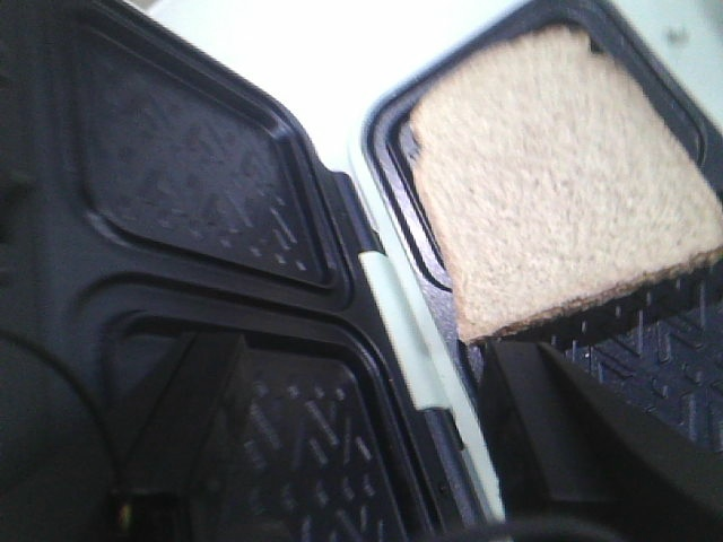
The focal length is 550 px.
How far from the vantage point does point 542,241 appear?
0.227 m

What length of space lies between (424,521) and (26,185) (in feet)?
0.538

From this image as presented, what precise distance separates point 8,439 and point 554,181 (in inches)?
8.14

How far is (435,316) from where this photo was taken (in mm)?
251

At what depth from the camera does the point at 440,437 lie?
0.740ft

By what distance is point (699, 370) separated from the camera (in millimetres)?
205

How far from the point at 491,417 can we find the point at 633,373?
0.444 ft

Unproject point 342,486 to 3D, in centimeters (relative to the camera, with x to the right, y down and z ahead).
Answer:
(-0.6, 7.7, 17.8)

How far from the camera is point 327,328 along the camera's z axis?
8.46 inches

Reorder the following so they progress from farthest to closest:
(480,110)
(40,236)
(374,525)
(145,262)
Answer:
(480,110) → (374,525) → (145,262) → (40,236)

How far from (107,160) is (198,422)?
110mm

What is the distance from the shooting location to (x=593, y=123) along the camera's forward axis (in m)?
0.236

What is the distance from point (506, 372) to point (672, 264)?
13.3 cm

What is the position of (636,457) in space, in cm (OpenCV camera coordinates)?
(3.6, 2.8, 7.3)

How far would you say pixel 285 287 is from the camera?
8.18 inches

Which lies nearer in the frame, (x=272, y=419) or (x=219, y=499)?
(x=219, y=499)

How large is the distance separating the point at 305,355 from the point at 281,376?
0.056 ft

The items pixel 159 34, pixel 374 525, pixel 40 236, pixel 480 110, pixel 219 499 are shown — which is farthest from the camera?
pixel 480 110

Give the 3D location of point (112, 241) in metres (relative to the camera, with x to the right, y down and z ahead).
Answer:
(-0.067, -0.001, 0.150)

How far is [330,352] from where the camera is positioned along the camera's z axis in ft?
0.690

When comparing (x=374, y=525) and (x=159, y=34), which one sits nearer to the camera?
(x=374, y=525)

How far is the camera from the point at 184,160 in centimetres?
20.1
